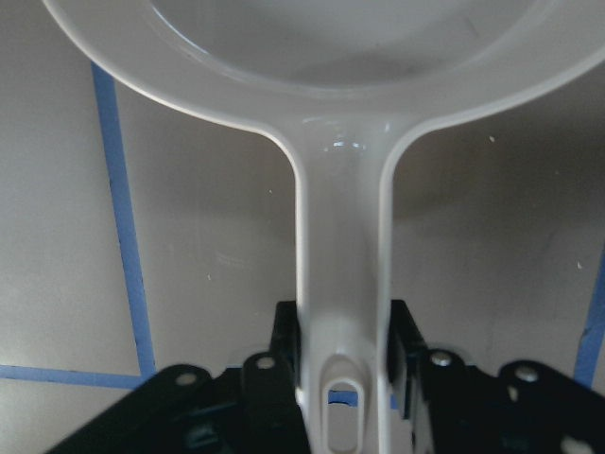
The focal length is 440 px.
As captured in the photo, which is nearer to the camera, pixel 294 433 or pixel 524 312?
pixel 294 433

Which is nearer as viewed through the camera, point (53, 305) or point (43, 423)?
point (53, 305)

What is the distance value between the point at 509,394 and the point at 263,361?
0.058m

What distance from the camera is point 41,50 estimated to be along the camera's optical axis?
0.202 meters

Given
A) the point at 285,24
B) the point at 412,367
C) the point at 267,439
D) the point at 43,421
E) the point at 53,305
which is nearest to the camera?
the point at 267,439

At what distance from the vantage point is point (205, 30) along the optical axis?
0.592 ft

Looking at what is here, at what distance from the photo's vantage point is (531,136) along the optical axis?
19.3 centimetres

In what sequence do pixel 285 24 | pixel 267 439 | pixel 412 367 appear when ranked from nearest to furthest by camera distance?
pixel 267 439, pixel 412 367, pixel 285 24

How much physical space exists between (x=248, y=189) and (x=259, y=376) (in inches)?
4.91

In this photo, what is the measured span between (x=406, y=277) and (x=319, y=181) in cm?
9.1

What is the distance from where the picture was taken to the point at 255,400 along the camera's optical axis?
94 millimetres

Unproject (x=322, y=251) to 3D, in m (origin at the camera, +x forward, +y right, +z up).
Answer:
(0.154, 0.004, -0.009)

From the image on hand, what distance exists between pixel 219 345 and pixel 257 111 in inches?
5.51

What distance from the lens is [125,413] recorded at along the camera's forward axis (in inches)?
3.55

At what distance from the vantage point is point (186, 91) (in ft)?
0.517

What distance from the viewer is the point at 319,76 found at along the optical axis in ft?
0.602

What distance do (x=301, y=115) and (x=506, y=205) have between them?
4.29 inches

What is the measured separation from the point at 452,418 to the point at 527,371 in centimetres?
2.5

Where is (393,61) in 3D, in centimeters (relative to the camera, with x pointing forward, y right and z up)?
(18.0, 3.4, 6.6)

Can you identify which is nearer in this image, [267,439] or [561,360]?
[267,439]

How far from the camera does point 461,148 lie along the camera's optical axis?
0.197 meters

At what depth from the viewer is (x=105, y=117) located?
0.686 ft

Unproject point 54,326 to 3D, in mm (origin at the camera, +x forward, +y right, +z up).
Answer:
(251, -146, -58)
